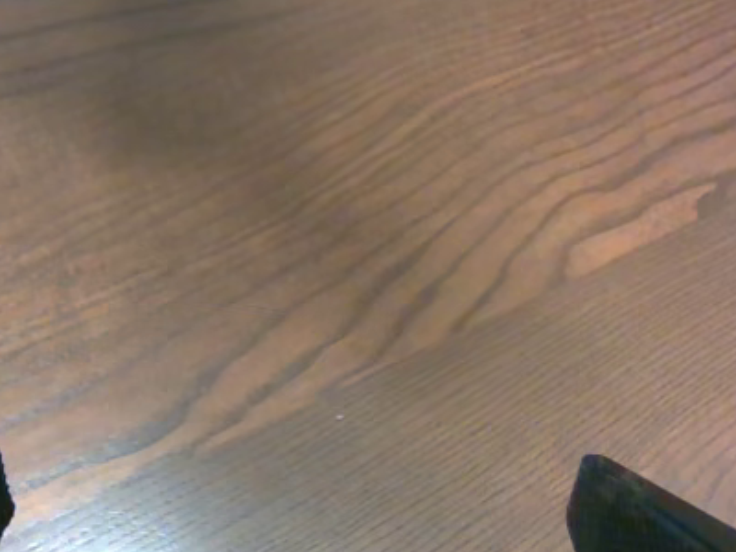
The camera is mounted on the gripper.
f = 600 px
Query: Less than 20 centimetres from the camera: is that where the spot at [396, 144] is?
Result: no
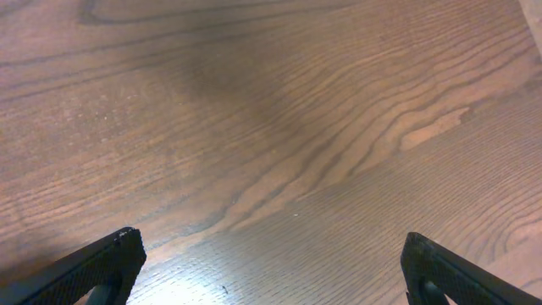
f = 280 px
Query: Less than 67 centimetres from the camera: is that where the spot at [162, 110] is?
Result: yes
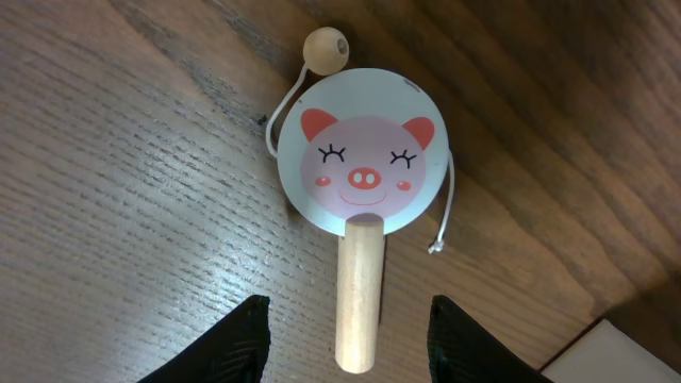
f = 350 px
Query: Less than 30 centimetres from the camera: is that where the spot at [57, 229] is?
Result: yes
